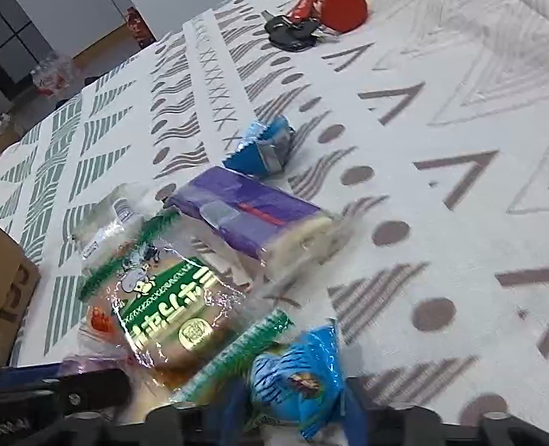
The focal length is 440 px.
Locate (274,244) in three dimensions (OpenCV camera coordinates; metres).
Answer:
(0.000, 0.010, 0.199)

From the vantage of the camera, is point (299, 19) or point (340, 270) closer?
point (340, 270)

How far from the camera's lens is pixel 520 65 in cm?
22.6

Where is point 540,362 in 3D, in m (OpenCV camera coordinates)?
(0.097, 0.048, 0.135)

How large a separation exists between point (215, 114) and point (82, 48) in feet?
8.74

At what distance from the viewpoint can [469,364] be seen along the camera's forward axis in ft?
0.48

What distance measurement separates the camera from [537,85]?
213 mm

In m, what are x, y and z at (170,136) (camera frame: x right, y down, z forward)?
(-0.090, -0.076, 0.373)

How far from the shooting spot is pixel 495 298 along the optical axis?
160mm

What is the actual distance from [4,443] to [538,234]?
0.734ft

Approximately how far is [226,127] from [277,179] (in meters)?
0.10

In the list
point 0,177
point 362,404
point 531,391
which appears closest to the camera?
point 362,404

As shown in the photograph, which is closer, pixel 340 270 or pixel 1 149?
pixel 340 270

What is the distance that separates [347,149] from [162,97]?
25.5 cm

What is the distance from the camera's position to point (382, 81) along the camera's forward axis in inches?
11.58

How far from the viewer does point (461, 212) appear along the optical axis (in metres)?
0.20

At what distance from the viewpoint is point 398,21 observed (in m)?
0.33

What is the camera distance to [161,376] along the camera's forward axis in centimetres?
15.5

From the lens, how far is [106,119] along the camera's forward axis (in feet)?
1.59

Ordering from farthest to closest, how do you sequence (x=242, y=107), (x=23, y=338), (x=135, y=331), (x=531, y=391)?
(x=242, y=107)
(x=23, y=338)
(x=135, y=331)
(x=531, y=391)

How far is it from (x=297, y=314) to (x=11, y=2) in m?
3.47

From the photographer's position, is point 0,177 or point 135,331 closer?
point 135,331

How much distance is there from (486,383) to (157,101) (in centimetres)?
39.8
